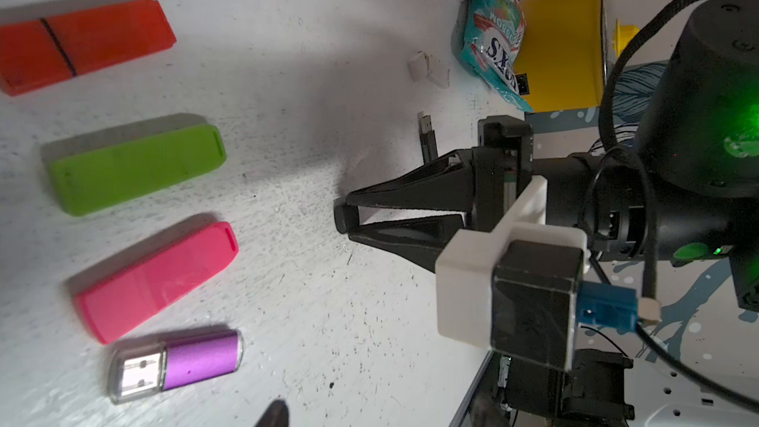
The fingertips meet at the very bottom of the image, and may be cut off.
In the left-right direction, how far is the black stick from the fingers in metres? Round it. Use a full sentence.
The side-to-side move that centers the gripper on the black stick is 0.04 m right.
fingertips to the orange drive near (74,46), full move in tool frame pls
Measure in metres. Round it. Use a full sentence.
In the end effector's own frame, reaching the orange drive near (74,46) takes a move of 0.09 m left, 0.08 m up and 0.06 m forward.
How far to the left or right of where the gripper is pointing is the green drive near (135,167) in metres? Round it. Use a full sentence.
Measured left/right from the fingertips, the green drive near (135,167) sits 0.08 m left.
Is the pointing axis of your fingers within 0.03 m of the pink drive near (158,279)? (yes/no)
no
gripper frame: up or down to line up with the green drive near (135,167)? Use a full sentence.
In the gripper's own frame, pointing straight at the green drive near (135,167) requires the gripper to move up.
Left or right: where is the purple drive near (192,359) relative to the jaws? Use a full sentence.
In this image, the purple drive near (192,359) sits on the gripper's left.
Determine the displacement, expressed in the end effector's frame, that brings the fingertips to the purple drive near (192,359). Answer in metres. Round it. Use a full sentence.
The TCP reaches the purple drive near (192,359) after a tool-frame translation of 0.07 m left, 0.03 m down and 0.04 m forward.
